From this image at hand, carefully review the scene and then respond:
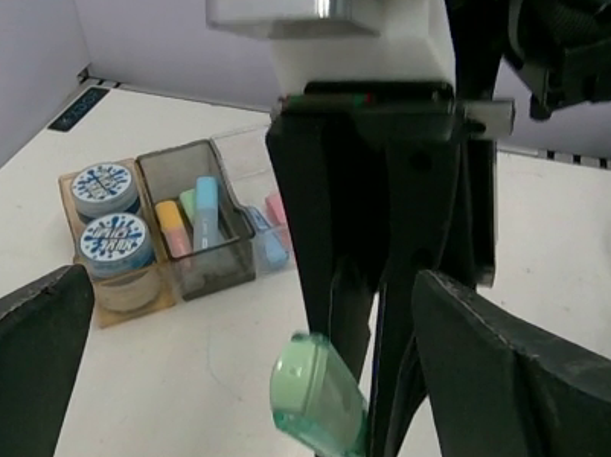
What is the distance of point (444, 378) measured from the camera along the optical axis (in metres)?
0.127

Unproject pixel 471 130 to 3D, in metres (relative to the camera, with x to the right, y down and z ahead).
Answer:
(0.052, -0.031, 0.190)

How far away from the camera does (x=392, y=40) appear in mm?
178

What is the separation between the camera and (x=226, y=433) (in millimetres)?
472

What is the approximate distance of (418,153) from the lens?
0.580 feet

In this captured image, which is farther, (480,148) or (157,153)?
(157,153)

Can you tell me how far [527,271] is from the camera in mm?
588

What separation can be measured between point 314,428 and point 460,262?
0.086m

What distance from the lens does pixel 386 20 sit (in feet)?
0.571

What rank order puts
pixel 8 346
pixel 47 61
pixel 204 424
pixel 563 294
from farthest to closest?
pixel 47 61 > pixel 563 294 > pixel 204 424 > pixel 8 346

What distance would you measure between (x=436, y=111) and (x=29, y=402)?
0.134 meters

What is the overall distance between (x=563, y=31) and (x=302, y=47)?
116 mm

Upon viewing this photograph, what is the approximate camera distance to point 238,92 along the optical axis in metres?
0.850

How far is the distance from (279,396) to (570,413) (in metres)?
0.092

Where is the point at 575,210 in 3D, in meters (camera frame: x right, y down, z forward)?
(0.285, -0.019, 0.648)

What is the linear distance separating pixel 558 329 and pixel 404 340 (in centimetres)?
39.7

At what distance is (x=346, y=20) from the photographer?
152 mm

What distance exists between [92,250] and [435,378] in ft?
1.424

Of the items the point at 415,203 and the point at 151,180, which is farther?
the point at 151,180

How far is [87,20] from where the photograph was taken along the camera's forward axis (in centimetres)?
84.3

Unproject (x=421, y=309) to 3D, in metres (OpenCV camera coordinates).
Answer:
(0.028, 0.019, 0.146)

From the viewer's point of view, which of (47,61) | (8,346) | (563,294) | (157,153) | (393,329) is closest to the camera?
(8,346)
